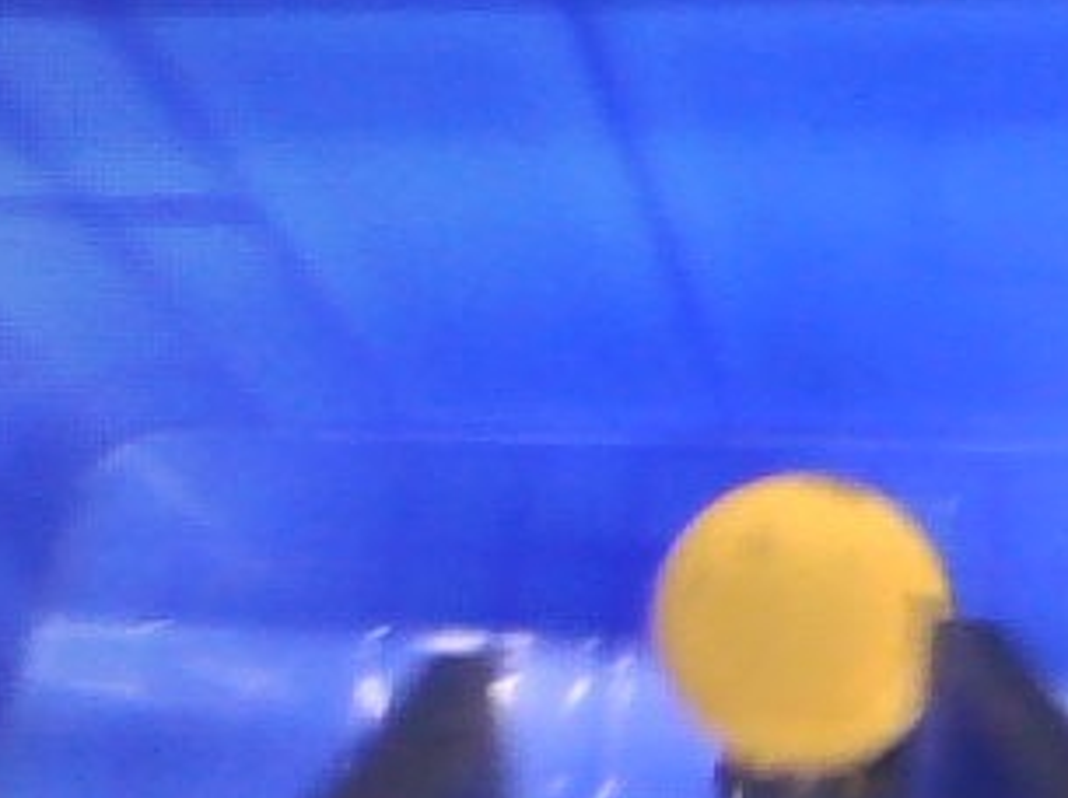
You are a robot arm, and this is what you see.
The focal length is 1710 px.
Input: I'm about to grab the orange-yellow domed button. How wide is it in inches?
Output: ~1.4 inches
Input: Which would the camera see as farther away: the orange-yellow domed button or the deep blue ribbed plastic crate at column 215, row 194?
Output: the deep blue ribbed plastic crate
